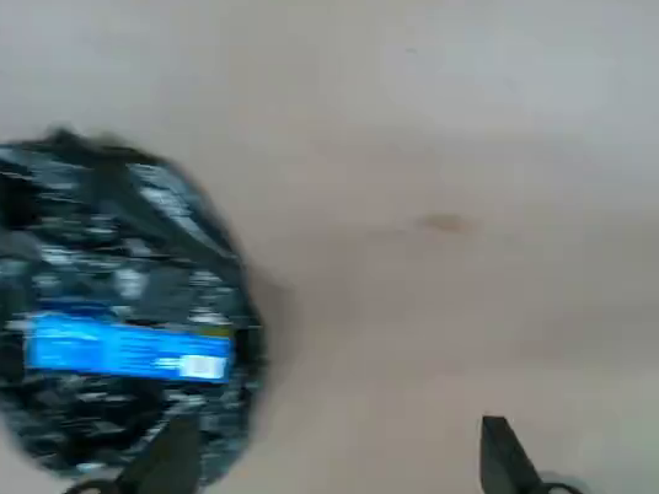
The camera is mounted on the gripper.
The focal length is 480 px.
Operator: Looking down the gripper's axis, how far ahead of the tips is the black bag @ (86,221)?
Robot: Roughly 0.247 metres
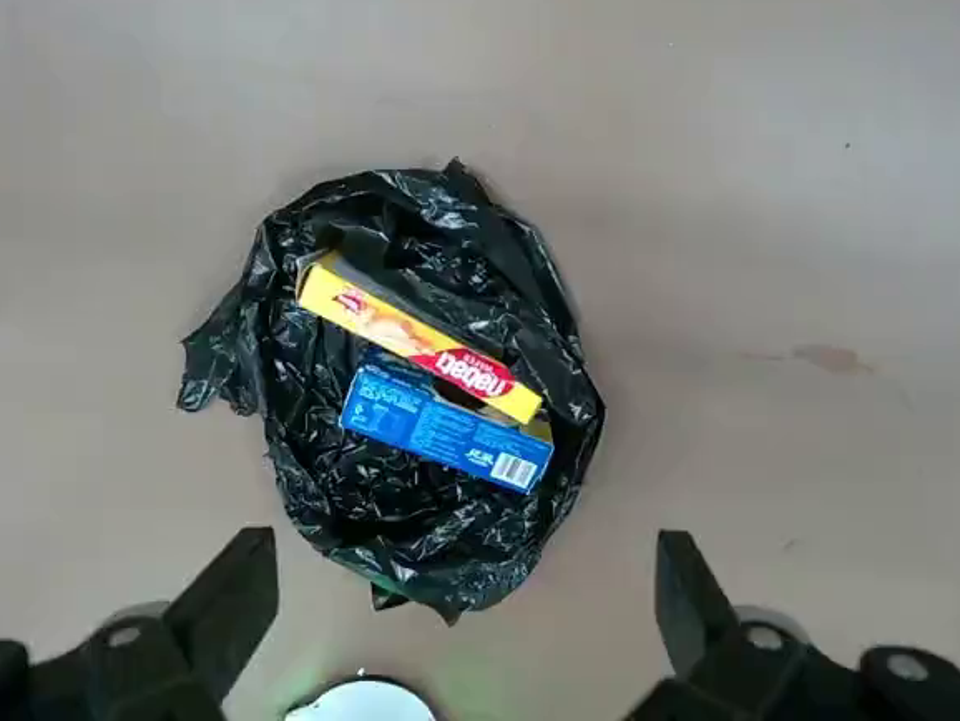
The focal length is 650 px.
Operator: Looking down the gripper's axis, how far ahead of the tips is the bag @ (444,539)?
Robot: Roughly 0.400 metres
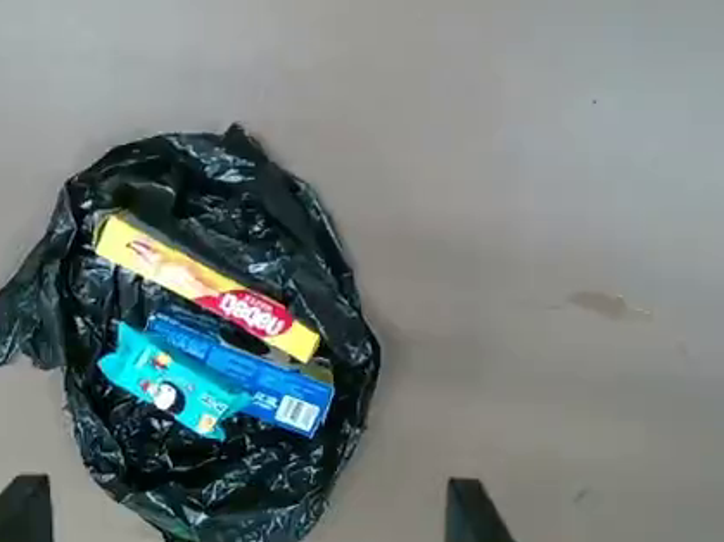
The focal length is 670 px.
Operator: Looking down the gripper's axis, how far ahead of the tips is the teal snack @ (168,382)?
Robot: Roughly 0.403 metres
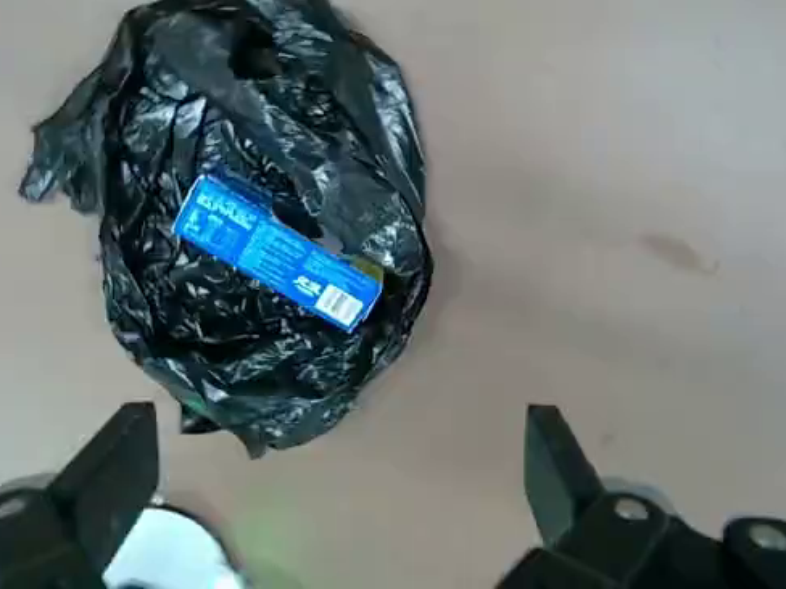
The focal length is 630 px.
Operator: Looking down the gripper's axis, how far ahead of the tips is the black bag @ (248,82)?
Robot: Roughly 0.300 metres
